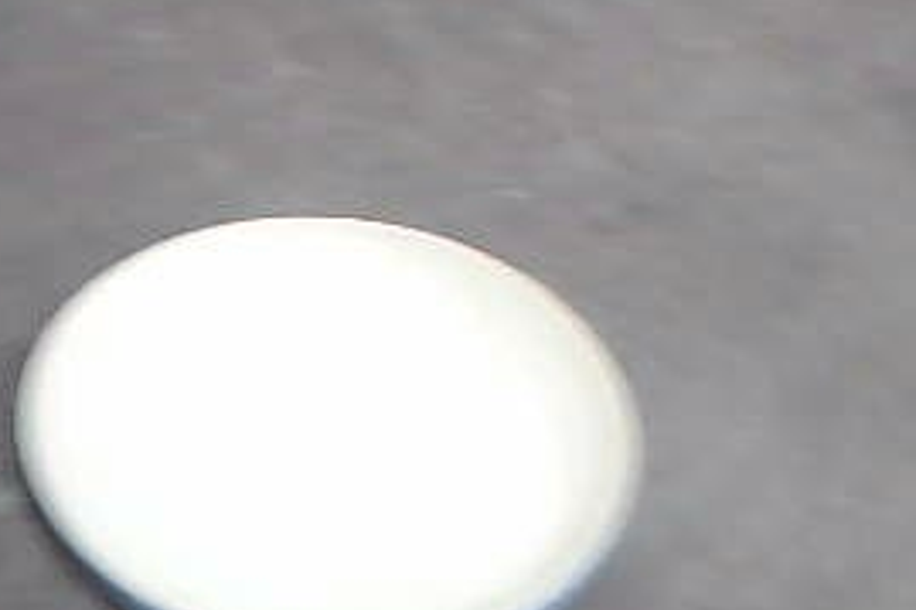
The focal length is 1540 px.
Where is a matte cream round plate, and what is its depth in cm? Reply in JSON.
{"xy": [335, 444], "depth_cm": 54.9}
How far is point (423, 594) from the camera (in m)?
0.513
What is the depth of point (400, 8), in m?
0.717
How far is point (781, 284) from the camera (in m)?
0.638
